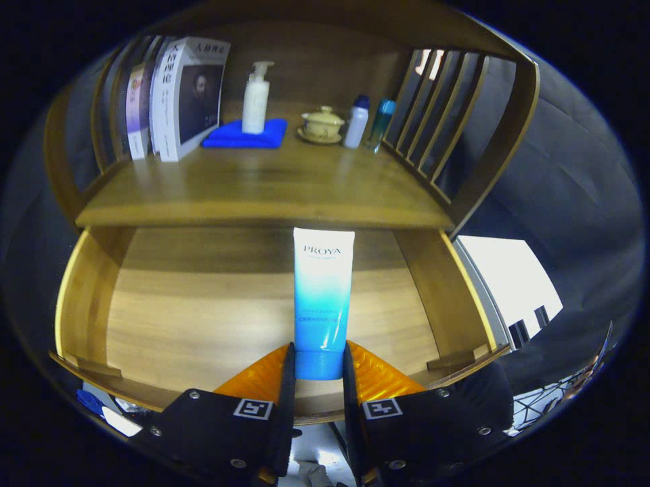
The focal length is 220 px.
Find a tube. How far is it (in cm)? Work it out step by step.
Pixel: (322, 297)
Opposite edges: (294, 304), (349, 304)
Apparent size = 349 - 294 = 55 px
Real size: about 3.2 cm
Distance from the camera = focal length * real size / apparent size = 220 * 3.2 / 55 = 12.8 cm
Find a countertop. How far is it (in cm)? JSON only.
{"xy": [265, 190], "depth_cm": 25.1}
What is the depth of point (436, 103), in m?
0.27
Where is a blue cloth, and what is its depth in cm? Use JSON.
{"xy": [244, 136], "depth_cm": 31.4}
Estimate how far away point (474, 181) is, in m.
0.23
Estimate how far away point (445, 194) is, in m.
0.31
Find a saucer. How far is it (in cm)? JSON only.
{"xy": [320, 140], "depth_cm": 36.1}
